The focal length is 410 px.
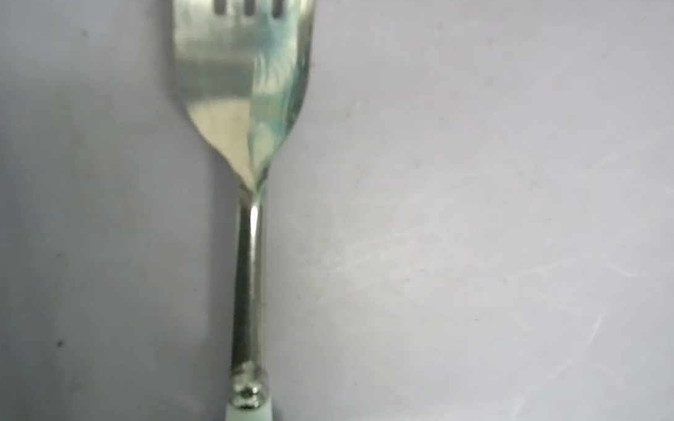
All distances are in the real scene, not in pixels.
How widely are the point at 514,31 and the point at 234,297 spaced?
68mm

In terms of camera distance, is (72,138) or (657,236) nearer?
(72,138)

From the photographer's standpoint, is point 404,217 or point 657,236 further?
point 657,236

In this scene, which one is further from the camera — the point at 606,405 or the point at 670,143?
the point at 606,405

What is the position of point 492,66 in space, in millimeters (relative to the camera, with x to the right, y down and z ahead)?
(27, -24, 83)

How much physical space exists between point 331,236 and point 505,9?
0.048m

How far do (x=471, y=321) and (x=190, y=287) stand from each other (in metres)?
0.064

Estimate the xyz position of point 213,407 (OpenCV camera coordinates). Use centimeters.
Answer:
(-2.7, 4.1, 8.7)

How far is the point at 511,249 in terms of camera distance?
3.89 inches

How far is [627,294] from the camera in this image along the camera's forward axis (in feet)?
0.375

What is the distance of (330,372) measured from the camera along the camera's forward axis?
0.094 m

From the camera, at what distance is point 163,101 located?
65 mm

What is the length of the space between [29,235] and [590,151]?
109 millimetres

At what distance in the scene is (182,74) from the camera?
0.063 m

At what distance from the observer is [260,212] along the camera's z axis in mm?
75

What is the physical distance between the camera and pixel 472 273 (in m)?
0.098

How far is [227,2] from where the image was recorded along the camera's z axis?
6.2cm
